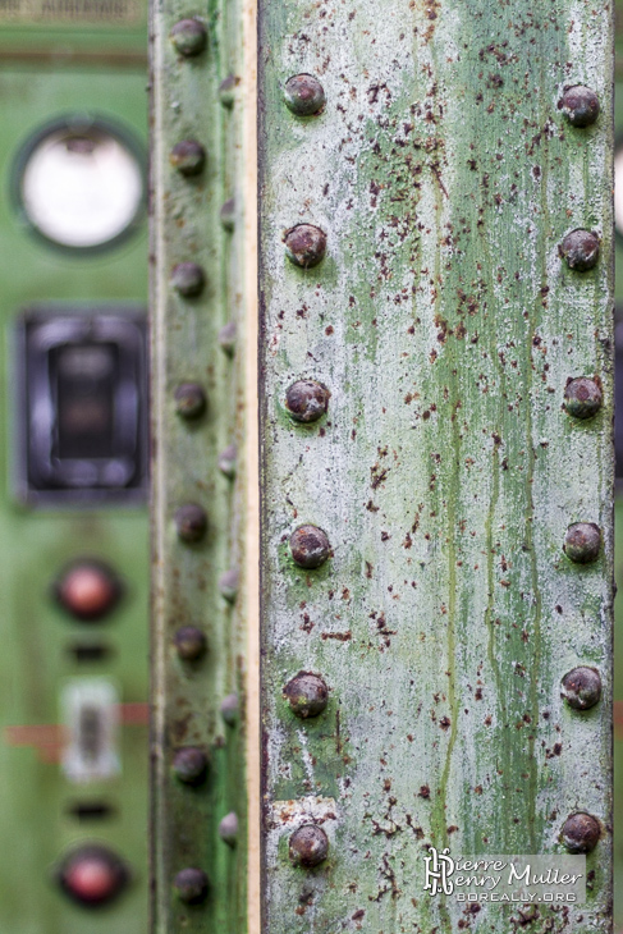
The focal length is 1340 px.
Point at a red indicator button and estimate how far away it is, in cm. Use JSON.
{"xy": [92, 875], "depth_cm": 107.1}
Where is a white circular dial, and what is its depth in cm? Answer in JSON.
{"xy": [81, 187], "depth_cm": 108.1}
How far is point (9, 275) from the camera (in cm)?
107.7
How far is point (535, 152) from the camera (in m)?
0.615
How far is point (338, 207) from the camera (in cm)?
61.2
